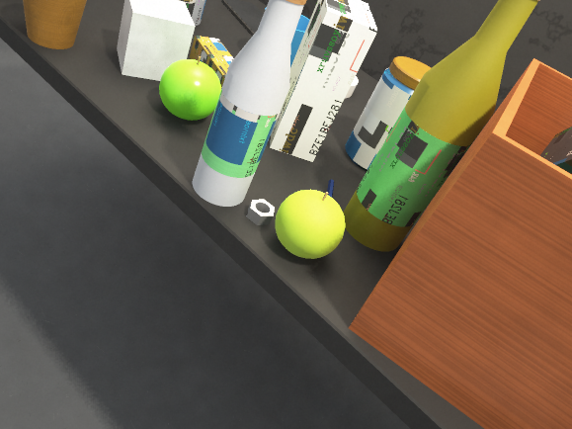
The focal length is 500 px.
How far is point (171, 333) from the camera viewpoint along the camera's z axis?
117.6 centimetres

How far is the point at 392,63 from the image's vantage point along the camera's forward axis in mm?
628

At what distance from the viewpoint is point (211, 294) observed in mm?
1310

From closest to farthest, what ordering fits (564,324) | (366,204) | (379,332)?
1. (564,324)
2. (379,332)
3. (366,204)

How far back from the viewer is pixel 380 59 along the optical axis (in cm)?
105.3

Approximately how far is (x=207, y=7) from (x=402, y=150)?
2.024 feet

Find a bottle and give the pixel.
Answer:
(251, 98)

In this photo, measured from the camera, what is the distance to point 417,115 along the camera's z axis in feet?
1.56

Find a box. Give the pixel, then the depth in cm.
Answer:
(323, 72), 57.6 cm

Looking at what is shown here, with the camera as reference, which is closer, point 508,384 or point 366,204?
point 508,384

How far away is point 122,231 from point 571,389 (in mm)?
1186

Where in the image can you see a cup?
[53,7]

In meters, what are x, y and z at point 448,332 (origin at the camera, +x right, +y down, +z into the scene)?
(0.132, 0.096, 0.408)

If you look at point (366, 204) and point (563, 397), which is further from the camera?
point (366, 204)

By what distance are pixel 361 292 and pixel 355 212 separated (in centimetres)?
9.9

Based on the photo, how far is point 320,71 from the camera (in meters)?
0.58

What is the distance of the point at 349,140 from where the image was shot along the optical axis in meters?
0.70

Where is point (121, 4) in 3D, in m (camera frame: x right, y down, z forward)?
(-0.272, -0.346, 0.808)

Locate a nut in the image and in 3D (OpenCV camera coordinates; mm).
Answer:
(260, 212), at (-27, -3, 515)

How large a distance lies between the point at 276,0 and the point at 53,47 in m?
0.37

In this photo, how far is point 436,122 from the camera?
1.528 feet
